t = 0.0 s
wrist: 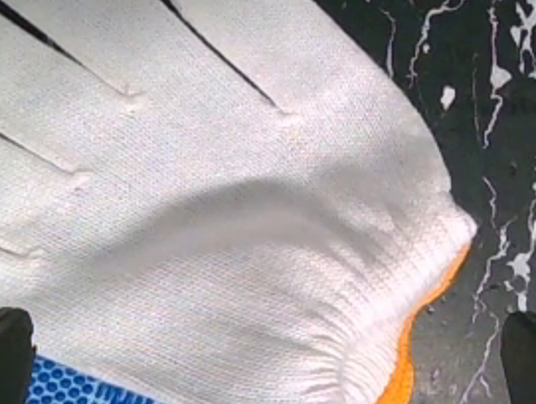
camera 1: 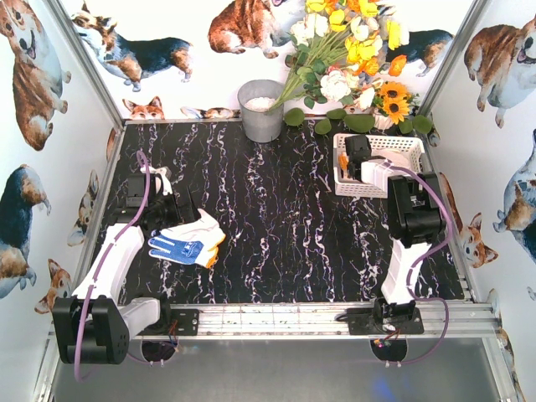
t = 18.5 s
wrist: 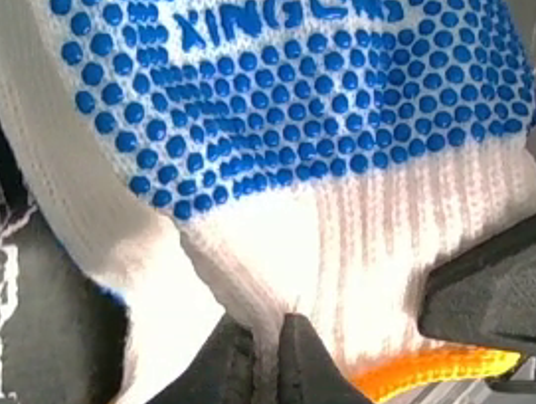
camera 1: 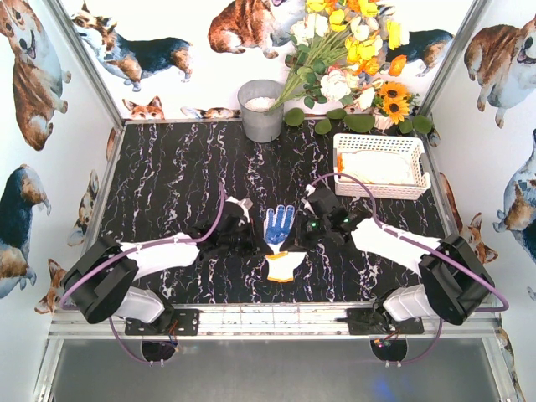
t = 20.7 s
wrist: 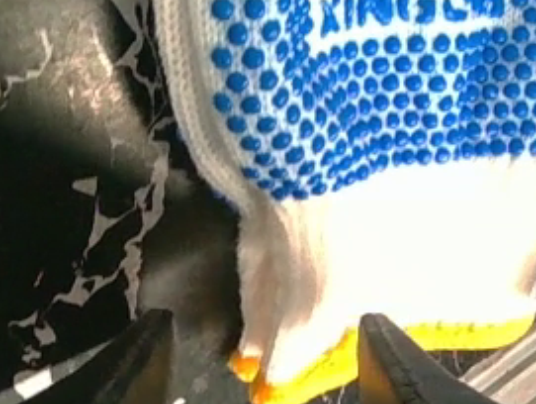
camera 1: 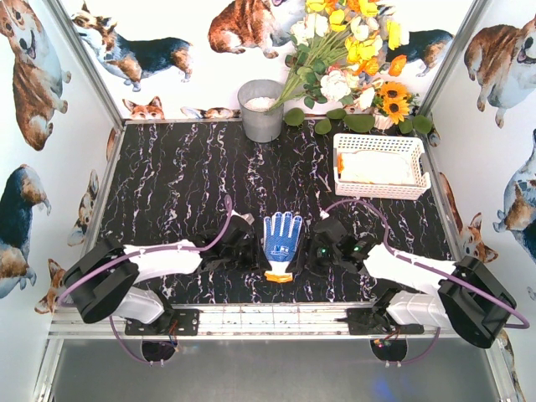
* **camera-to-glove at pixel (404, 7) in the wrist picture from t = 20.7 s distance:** 0.138 meters.
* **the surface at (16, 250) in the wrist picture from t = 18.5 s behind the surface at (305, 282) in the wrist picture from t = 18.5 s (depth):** 0.028 meters.
